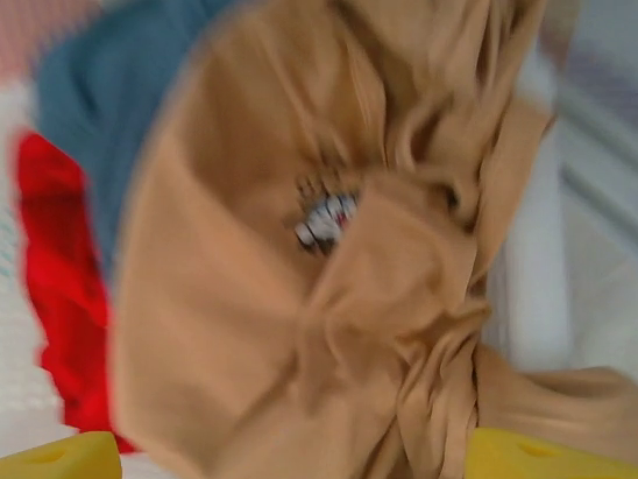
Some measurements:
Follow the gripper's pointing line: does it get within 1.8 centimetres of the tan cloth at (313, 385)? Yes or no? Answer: no
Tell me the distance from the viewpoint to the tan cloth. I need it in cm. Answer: 17.6 centimetres
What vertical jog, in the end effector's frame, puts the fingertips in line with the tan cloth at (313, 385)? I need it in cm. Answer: down by 4.1 centimetres
